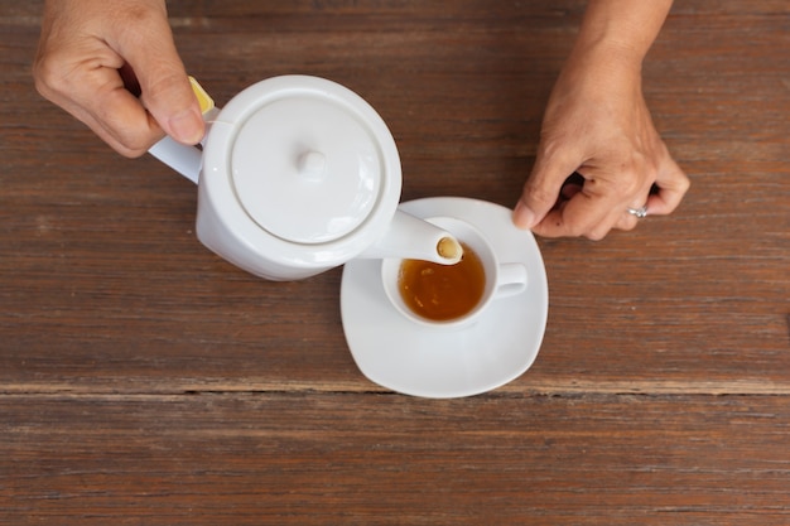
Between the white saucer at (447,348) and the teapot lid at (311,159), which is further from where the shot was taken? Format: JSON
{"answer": "white saucer"}
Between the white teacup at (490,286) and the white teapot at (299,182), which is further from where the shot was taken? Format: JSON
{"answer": "white teacup"}
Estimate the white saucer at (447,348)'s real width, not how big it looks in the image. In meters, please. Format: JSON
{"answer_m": 0.141}
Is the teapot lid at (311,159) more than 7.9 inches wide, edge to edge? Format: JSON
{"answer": false}
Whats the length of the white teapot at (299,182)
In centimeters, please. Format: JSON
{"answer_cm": 18.2}
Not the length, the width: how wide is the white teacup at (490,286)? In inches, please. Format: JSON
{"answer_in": 2.9}
